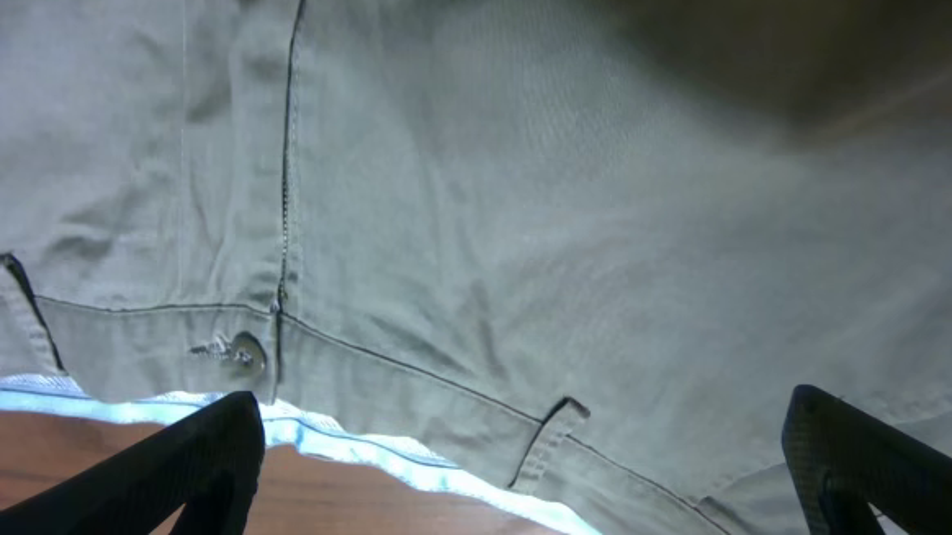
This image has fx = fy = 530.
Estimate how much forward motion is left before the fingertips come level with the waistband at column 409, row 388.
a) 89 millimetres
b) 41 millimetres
a)
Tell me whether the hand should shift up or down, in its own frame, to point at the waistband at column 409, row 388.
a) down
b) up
a)
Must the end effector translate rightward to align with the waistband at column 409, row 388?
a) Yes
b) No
b)
